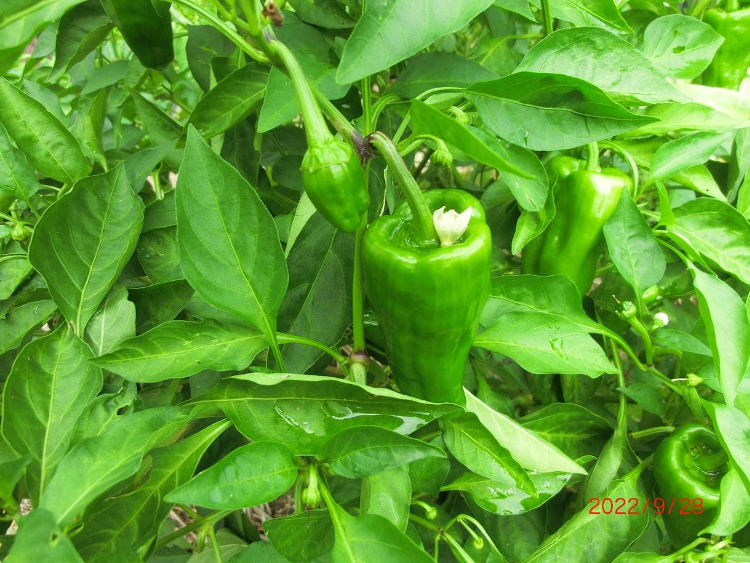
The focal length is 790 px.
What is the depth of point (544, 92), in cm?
32.9
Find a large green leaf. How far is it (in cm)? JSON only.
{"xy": [314, 409], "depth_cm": 32.4}
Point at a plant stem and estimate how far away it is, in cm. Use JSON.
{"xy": [406, 187], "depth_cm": 31.9}
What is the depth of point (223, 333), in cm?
34.5
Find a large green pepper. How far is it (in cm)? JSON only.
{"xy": [428, 294], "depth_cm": 33.2}
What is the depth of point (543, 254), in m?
0.44
